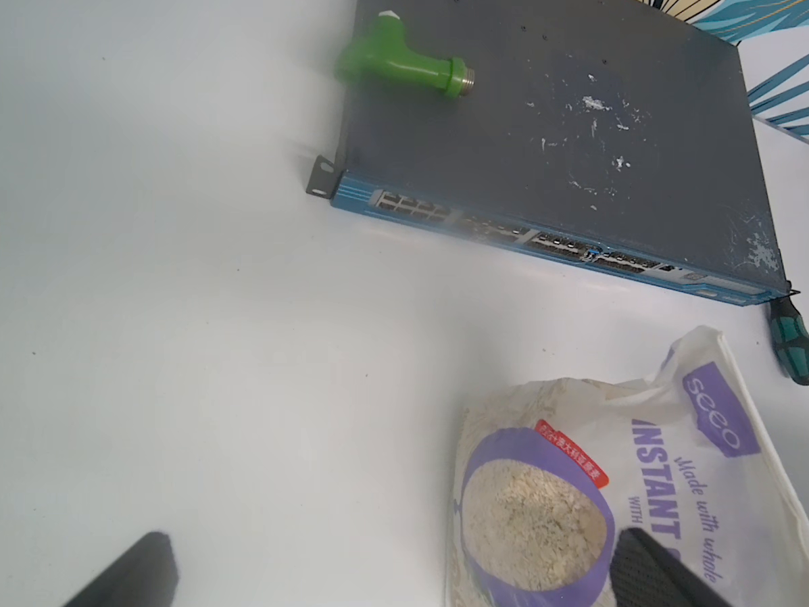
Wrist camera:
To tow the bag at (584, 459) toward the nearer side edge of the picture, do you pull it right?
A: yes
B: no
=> A
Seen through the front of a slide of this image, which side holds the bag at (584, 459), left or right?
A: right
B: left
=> A
